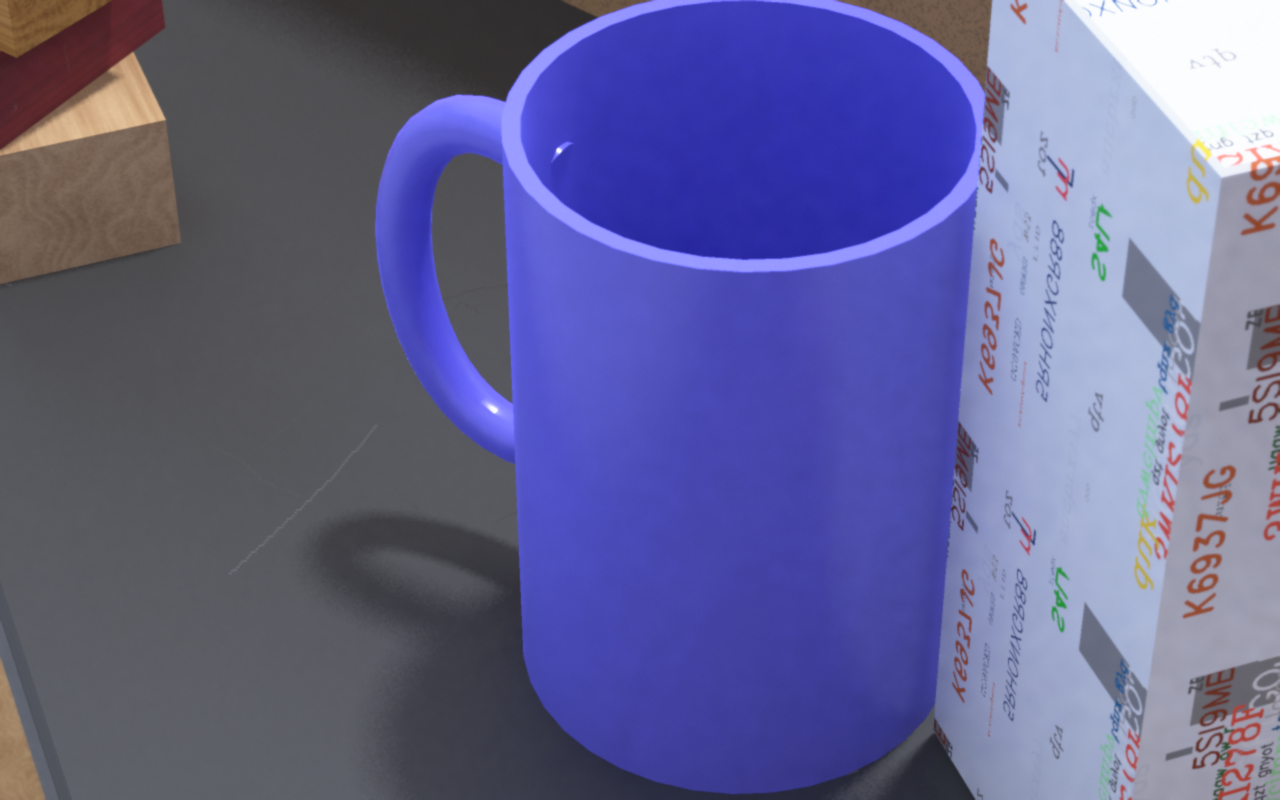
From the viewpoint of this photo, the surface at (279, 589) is 22.0 inches away.
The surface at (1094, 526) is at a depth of 17.4 inches.
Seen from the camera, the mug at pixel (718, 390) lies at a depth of 18.2 inches.
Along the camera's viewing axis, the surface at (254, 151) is 26.3 inches out.
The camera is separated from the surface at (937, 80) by 19.4 inches.
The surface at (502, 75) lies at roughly 27.2 inches from the camera.
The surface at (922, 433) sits 19.0 inches from the camera.
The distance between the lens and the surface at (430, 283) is 21.3 inches.
